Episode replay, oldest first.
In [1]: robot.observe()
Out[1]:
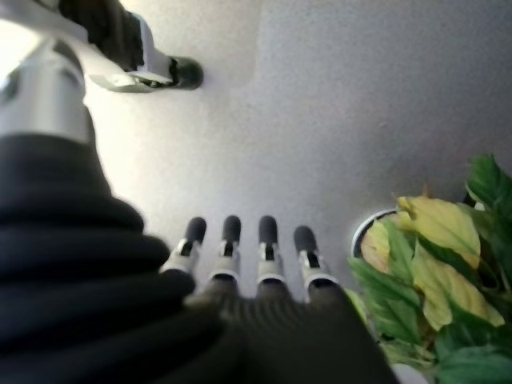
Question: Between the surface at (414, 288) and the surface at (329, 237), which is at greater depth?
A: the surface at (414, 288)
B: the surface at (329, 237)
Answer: B

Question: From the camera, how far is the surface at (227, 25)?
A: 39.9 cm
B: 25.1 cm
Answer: A

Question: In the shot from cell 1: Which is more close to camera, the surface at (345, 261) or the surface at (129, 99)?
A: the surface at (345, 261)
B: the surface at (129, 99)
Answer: B

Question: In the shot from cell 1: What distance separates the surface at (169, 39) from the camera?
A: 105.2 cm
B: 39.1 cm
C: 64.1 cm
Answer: B

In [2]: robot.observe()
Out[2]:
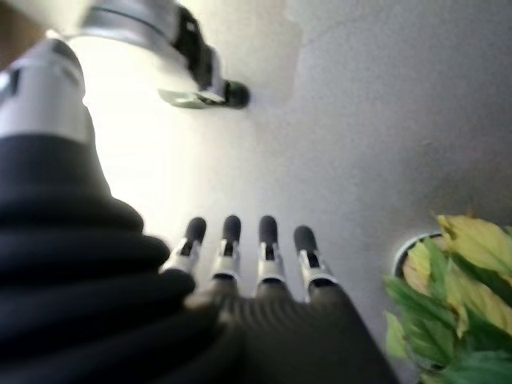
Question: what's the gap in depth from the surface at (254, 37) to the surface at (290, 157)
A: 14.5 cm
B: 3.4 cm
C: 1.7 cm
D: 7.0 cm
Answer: D

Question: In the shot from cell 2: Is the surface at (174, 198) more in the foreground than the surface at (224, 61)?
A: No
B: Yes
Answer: A

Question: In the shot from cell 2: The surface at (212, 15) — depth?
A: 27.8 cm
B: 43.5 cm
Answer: B

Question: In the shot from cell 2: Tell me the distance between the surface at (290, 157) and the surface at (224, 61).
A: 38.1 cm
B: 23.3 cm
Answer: B

